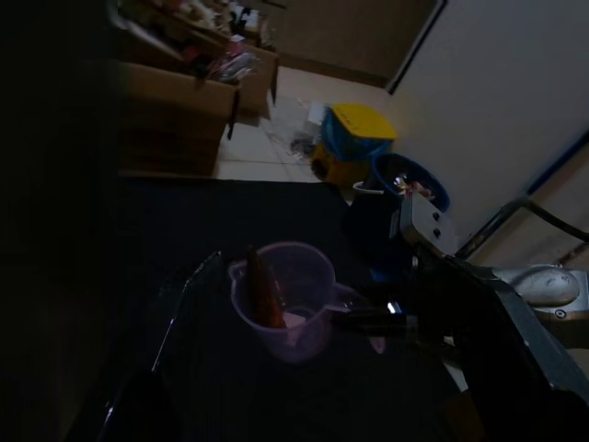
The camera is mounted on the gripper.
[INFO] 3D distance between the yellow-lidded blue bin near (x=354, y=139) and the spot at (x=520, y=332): 1.064 m
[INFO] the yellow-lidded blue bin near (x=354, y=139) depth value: 1.097 m
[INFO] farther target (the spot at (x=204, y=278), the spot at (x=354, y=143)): the spot at (x=354, y=143)
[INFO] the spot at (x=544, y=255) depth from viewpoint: 1.020 m
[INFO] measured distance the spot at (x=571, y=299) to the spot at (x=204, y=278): 0.258 m
